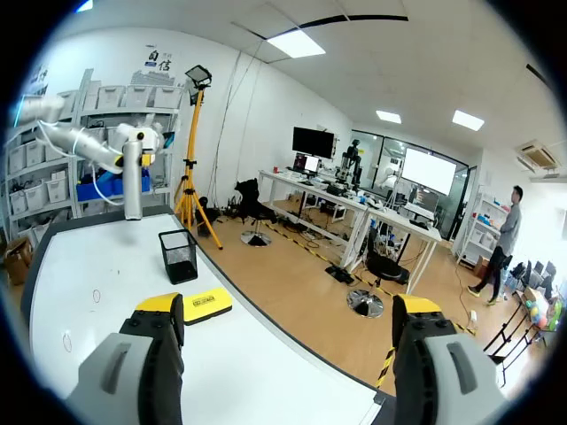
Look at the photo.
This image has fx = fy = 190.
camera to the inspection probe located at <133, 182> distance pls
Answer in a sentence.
Along the camera's viewing axis, the inspection probe located at <133, 182> is 0.31 metres out.
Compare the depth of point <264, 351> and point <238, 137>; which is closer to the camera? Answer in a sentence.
In this photo, of point <264, 351> and point <238, 137>, the one closer to the camera is point <264, 351>.
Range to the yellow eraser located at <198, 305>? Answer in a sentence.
The distance from the camera to the yellow eraser located at <198, 305> comes out to 0.29 metres.
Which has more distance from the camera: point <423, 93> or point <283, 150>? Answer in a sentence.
Of point <283, 150> and point <423, 93>, the more distant from the viewpoint is point <283, 150>.
